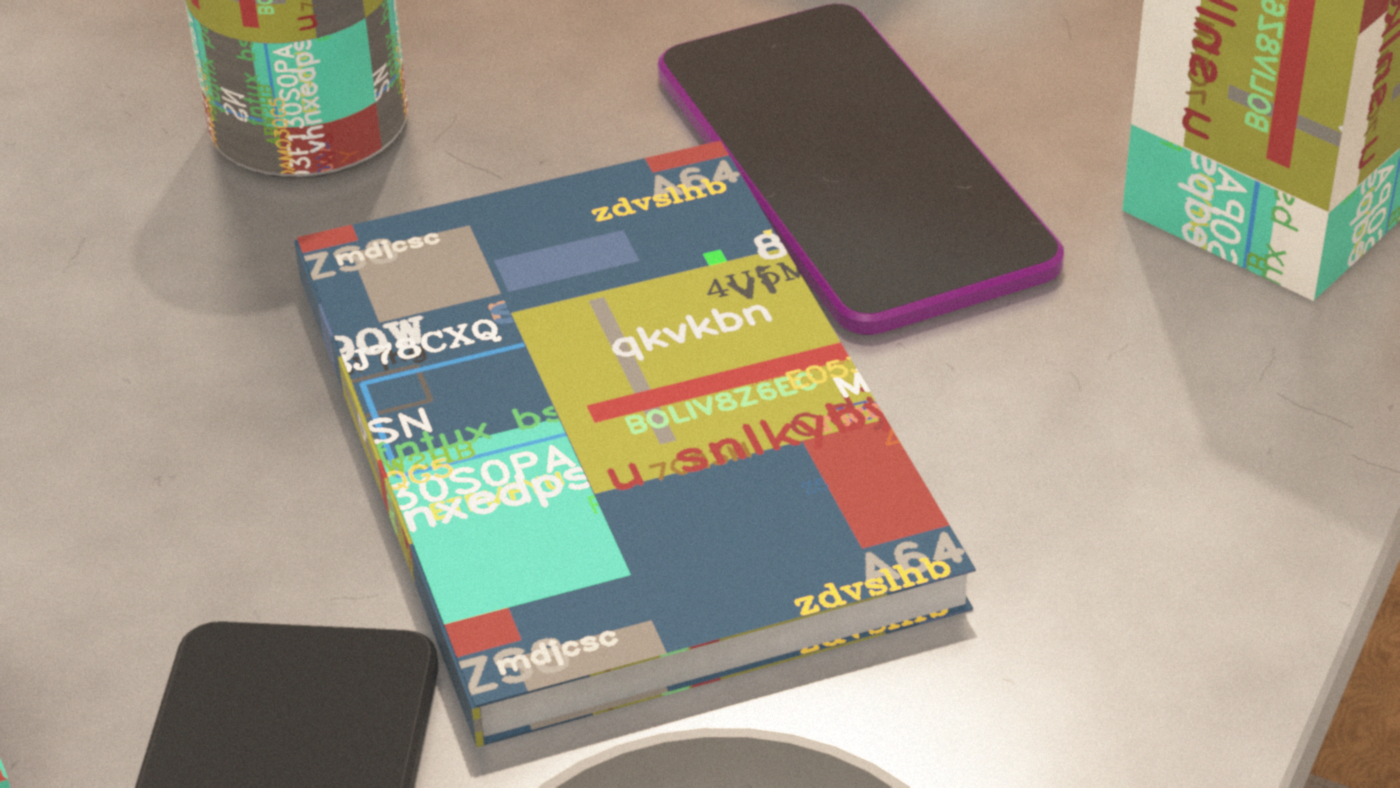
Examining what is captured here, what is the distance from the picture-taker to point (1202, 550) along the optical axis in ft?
2.433

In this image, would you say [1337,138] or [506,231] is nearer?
[1337,138]

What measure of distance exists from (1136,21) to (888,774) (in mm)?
385

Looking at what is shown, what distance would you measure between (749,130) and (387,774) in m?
0.284

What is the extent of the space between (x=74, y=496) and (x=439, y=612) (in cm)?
12.7

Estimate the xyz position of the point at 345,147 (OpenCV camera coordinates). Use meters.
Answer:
(-0.114, -0.079, 0.868)

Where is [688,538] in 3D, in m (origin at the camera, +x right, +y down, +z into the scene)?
(-0.003, 0.039, 0.727)

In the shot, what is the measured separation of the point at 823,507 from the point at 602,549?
62 mm

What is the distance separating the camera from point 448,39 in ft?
3.061

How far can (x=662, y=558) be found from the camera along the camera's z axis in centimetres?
72.2

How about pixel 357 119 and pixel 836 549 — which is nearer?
pixel 836 549

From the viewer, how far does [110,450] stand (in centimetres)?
78.2

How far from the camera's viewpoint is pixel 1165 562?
0.738 metres

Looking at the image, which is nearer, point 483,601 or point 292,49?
point 483,601

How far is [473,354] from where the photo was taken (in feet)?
2.576

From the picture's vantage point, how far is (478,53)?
3.039 feet

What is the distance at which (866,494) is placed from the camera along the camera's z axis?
0.738 metres

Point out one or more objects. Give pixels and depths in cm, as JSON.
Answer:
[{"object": "phone", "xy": [860, 169], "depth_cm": 85.9}]
